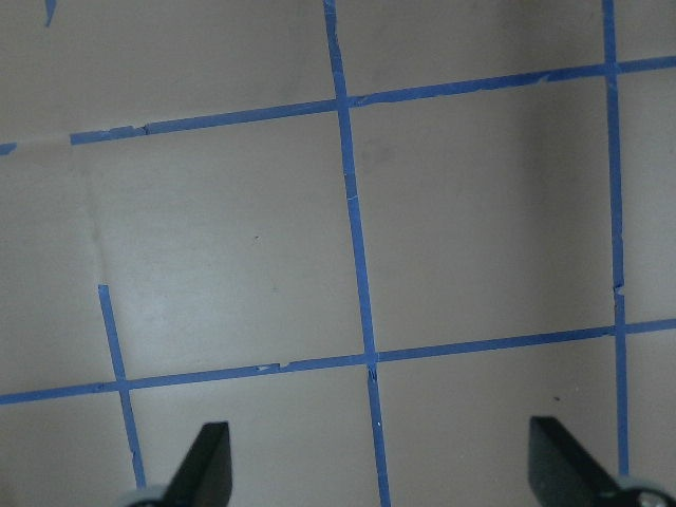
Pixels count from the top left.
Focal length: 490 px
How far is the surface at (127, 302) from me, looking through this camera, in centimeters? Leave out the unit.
46.9
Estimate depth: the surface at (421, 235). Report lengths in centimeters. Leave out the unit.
45.3
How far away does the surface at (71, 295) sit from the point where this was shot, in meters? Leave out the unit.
0.469
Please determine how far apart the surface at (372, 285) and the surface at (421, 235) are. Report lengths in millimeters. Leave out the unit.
66
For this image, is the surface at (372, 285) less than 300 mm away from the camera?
no
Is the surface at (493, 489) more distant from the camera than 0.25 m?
yes
